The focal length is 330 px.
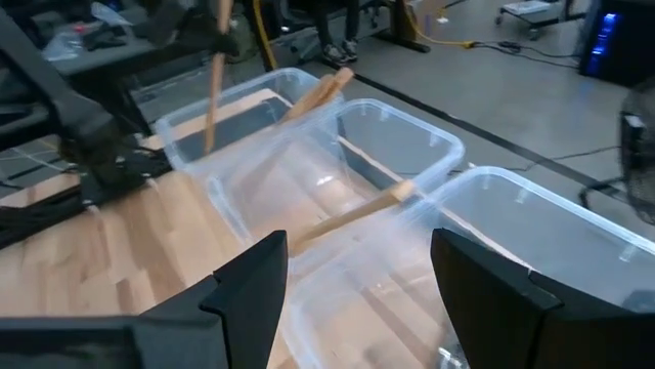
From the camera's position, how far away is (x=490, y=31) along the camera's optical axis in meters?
3.299

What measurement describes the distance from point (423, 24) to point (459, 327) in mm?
3836

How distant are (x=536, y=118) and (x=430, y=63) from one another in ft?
3.851

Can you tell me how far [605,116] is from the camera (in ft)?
6.678

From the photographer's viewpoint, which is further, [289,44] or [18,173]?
[289,44]

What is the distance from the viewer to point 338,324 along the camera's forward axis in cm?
39.0

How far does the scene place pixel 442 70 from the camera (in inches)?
111.18

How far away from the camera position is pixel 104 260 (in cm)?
51.8

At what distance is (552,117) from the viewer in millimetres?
2107

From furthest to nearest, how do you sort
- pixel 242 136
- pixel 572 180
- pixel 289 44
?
pixel 289 44 → pixel 572 180 → pixel 242 136

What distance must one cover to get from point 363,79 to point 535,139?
4.886 ft

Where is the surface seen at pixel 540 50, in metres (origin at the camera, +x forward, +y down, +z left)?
(2.837, -1.164, -1.791)

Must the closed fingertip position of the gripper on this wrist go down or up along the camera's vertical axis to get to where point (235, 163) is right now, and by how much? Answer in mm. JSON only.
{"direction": "up", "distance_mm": 46}

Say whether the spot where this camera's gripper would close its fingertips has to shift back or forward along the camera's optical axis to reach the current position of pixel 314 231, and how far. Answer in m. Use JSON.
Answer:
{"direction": "forward", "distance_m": 0.240}

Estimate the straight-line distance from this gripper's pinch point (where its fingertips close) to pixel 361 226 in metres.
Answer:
0.190

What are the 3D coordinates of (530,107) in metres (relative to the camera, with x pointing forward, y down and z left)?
(2.222, -0.529, -1.329)

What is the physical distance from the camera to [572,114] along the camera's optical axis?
2093 millimetres

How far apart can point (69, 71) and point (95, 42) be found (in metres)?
0.134

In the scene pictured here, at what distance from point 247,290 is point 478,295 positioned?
0.053 m

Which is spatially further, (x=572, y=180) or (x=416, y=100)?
(x=416, y=100)

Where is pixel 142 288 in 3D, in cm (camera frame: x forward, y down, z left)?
(46.7, 14.6, 27.1)

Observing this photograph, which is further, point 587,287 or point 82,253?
point 82,253

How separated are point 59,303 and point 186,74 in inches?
137.30

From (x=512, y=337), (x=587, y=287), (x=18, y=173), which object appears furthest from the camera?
(x=18, y=173)

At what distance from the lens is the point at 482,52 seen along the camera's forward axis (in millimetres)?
2985

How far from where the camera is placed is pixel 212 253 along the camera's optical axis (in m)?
0.499

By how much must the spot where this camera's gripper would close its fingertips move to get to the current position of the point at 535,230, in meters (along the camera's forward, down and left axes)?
(0.208, 0.024, -0.184)
